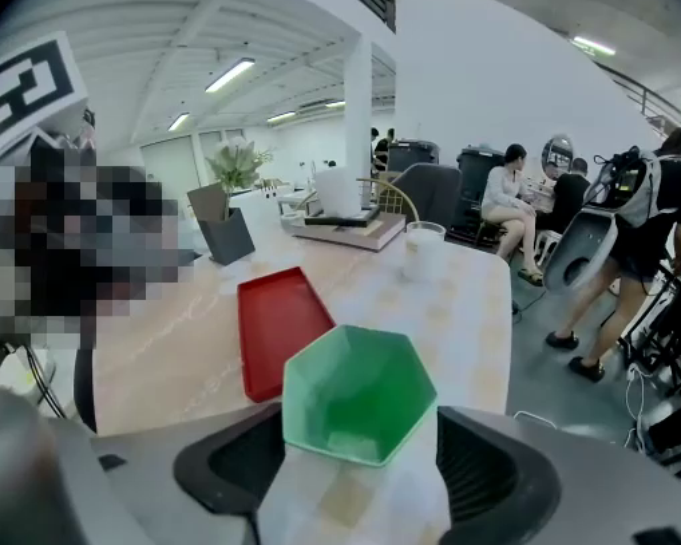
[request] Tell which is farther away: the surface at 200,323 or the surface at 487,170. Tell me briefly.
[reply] That's the surface at 487,170.
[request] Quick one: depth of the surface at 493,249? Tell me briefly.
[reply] 190 centimetres, roughly.
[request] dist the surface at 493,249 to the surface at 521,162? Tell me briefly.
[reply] It's about 95 centimetres.
